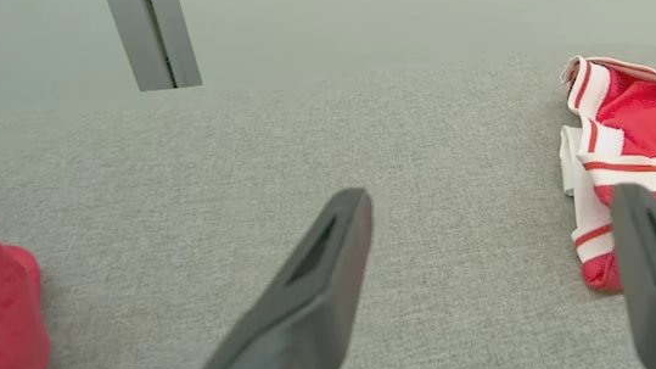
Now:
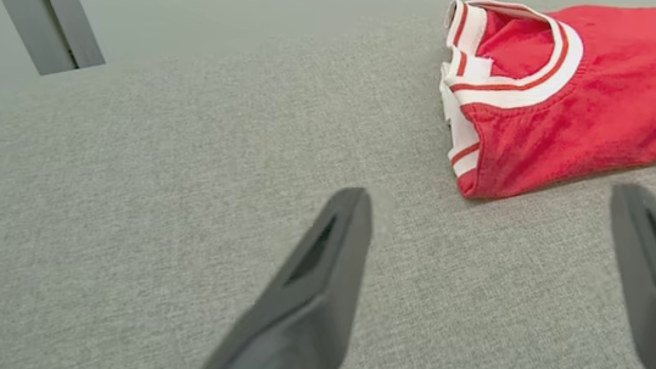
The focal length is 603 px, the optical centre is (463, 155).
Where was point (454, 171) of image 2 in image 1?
[578, 253]
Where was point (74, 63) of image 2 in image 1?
[174, 83]
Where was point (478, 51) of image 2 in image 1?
[600, 115]
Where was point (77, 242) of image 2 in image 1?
[179, 294]
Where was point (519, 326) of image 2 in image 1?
out of view
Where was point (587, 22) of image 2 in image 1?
out of view
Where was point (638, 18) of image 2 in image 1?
out of view
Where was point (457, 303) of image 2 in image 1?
out of view
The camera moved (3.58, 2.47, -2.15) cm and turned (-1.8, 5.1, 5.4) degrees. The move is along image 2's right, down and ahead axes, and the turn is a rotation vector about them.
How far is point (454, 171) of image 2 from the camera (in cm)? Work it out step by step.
Match in image 1: (578, 253)
Lens distortion: small
Corrected for the turn = (578, 253) rotated by (1.8, -5.1, -5.4) degrees = (530, 224)
Parallax in x = 530 − 454 = 76 px
Pixels from centre = 530 − 463 = 67 px
Depth = (focal length × move right − pixels from centre × move ahead) ÷ parallax = (603 × 3.58 − 67 × (-2.15)) ÷ 76 = (2158.74 − (-144.05)) ÷ 76 = 2302.79 ÷ 76 = 30.3 cm
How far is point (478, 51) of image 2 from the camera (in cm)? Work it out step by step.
Match in image 1: (600, 115)
Lens distortion: small
Corrected for the turn = (600, 115) rotated by (1.8, -5.1, -5.4) degrees = (540, 87)
Parallax in x = 540 − 478 = 62 px
Pixels from centre = 540 − 463 = 77 px
Depth = (focal length × move right − pixels from centre × move ahead) ÷ parallax = (603 × 3.58 − 77 × (-2.15)) ÷ 62 = (2158.74 − (-165.55)) ÷ 62 = 2324.29 ÷ 62 = 37.5 cm
